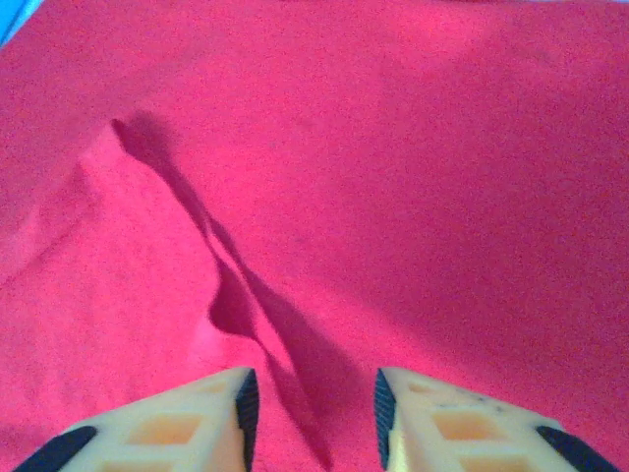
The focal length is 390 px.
Relative to the camera, the spot at pixel (12, 262) sits at a depth of 20.1cm.
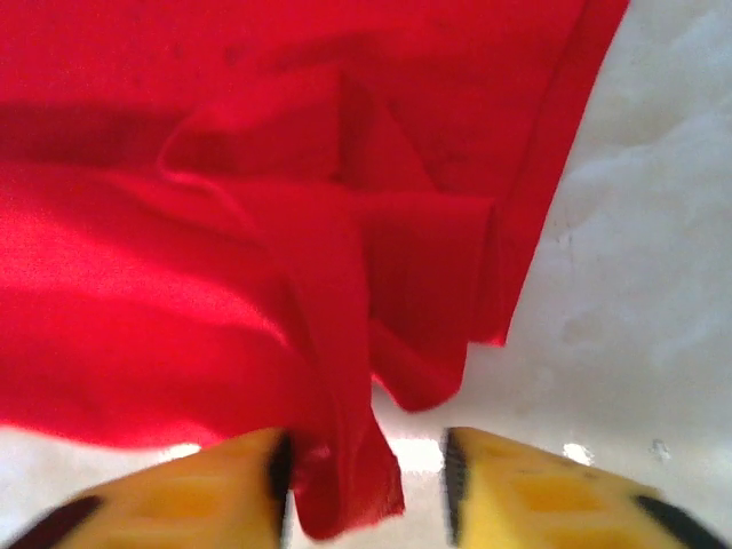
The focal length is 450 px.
Relative to the camera, the spot at pixel (276, 486) sits at a depth of 8.2cm.
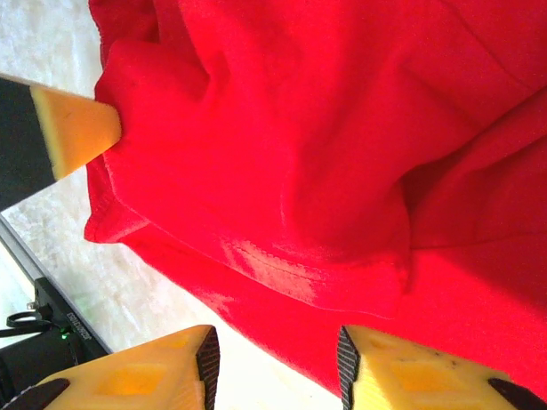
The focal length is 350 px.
Relative to the camera, the spot at pixel (42, 31) sits at a depth of 30.4cm.
